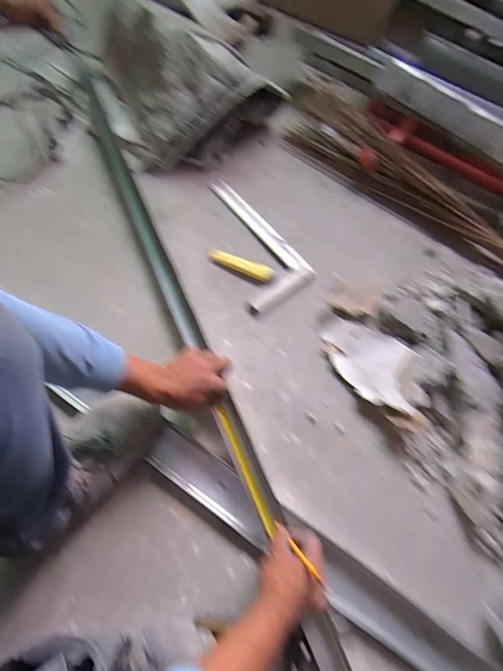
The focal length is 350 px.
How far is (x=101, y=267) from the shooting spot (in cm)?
80.8

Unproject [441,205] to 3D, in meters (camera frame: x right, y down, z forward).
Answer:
(0.442, -0.303, 0.816)

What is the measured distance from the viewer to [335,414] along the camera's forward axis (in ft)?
2.173

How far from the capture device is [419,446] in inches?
25.17

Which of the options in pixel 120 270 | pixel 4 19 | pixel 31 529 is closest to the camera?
pixel 31 529

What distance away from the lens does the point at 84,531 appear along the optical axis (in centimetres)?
59.6

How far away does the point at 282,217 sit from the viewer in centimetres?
83.6

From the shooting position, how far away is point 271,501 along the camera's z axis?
1.952 feet

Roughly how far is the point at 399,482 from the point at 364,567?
0.487ft

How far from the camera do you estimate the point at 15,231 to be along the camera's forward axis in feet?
2.684

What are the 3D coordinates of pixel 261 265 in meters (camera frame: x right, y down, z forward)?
(0.022, -0.158, 0.789)

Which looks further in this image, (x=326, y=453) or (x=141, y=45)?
(x=141, y=45)

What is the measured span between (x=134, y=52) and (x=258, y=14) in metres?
0.451

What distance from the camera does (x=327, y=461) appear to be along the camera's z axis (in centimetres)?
63.0

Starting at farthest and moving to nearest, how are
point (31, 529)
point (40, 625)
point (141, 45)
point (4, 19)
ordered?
point (4, 19) > point (141, 45) > point (40, 625) > point (31, 529)

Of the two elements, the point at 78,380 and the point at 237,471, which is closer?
the point at 78,380

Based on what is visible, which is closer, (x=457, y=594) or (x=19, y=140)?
(x=457, y=594)

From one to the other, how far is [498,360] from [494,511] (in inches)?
10.63

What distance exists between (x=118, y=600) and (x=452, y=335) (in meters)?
0.754

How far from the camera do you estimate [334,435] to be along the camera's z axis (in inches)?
25.54

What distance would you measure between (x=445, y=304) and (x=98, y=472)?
735mm

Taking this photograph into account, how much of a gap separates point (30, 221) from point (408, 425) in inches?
36.87

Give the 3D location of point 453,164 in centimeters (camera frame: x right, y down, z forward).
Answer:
(50.0, -42.3, 86.5)
